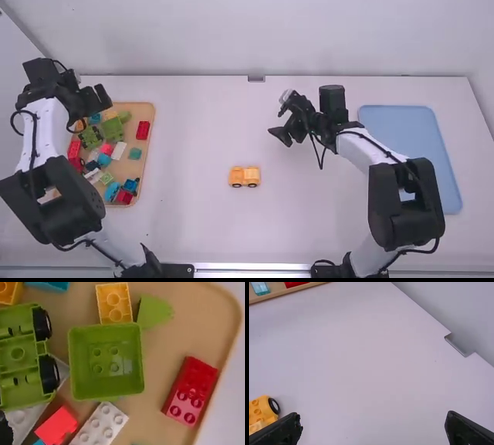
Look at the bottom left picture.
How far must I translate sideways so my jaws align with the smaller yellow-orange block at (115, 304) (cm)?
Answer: 2.4 to the left
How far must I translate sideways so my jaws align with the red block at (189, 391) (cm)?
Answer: 5.0 to the right
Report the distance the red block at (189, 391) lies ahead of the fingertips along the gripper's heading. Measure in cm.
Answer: 14.8
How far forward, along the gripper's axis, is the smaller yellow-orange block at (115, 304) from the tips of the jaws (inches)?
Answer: 7.3
